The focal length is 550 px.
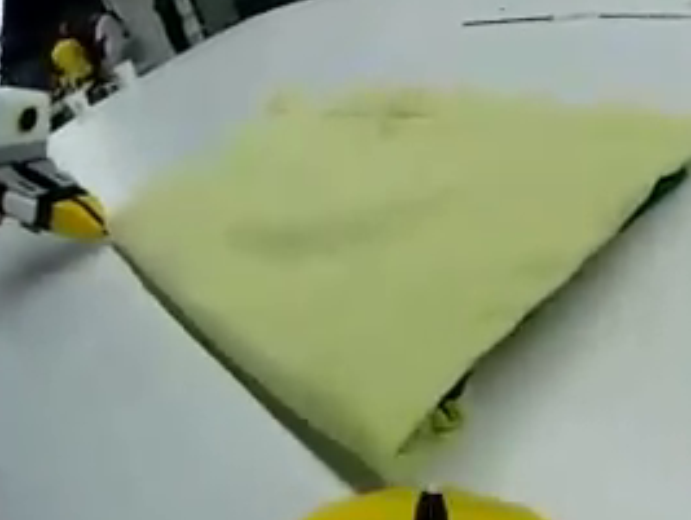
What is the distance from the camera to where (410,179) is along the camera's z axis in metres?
0.251

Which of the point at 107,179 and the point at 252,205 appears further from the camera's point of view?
the point at 107,179

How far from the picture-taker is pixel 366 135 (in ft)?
1.077

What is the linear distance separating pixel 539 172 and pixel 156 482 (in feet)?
0.631

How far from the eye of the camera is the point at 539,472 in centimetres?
12.5

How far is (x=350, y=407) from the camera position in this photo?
0.154 m

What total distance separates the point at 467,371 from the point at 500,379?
0.010 metres

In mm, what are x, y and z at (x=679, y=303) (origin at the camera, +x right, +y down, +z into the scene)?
(103, 15, 146)

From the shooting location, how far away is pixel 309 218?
261mm

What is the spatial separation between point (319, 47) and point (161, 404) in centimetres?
63.6

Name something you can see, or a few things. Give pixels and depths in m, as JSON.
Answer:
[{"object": "garment", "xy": [392, 231], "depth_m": 0.220}]

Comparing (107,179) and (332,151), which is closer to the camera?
(332,151)

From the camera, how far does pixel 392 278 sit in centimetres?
19.5

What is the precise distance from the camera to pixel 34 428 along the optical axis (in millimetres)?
228

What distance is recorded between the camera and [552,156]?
0.223 meters

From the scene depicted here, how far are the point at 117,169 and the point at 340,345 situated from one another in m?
0.514

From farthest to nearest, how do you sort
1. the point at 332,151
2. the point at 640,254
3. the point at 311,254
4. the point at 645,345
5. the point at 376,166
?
the point at 332,151, the point at 376,166, the point at 311,254, the point at 640,254, the point at 645,345

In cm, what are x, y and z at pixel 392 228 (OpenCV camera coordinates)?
(1.9, -1.3, 22.2)
